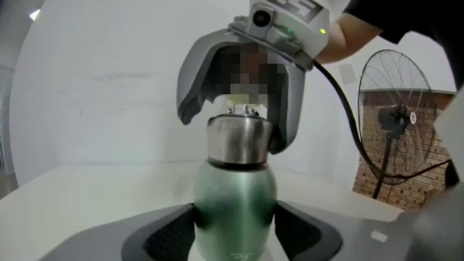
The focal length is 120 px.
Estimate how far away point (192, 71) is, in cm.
9.3
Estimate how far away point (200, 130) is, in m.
0.408
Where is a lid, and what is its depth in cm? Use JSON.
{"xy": [238, 141], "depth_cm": 8.7}
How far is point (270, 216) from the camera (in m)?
0.098
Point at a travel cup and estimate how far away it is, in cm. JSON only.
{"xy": [235, 206], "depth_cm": 8.7}
